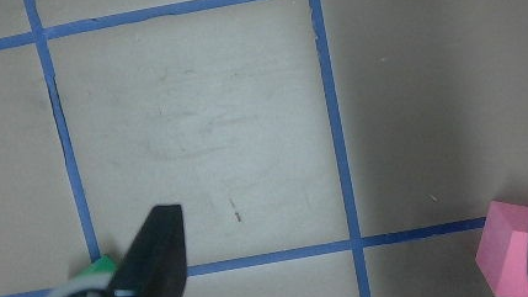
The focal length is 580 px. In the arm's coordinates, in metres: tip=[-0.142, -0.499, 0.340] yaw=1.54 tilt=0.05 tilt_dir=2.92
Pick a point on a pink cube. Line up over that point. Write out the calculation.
Pink cube: at (504, 253)
Where the gripper would land: (334, 57)
Gap right in the picture ≈ 0.133 m
Gap up in the picture ≈ -0.153 m
Picture right, in the arm's axes = (cos(yaw), sin(yaw)) = (cos(1.54), sin(1.54)) = (0.031, 1.000)
Picture up, in the arm's axes = (-sin(yaw), cos(yaw)) = (-1.000, 0.031)
Move = gap right × picture right + gap up × picture up = 0.133 × (0.031, 1.000) + (-0.153) × (-1.000, 0.031) = (0.157, 0.128) m
Goal = tip + move = (-0.142, -0.499) + (0.157, 0.128) = (0.015, -0.371) m
Distance to move = √(0.157² + 0.128²) = 0.203 m
Lined up before the move (within 0.02 m)? 0.203 ≥ 0.02, so no
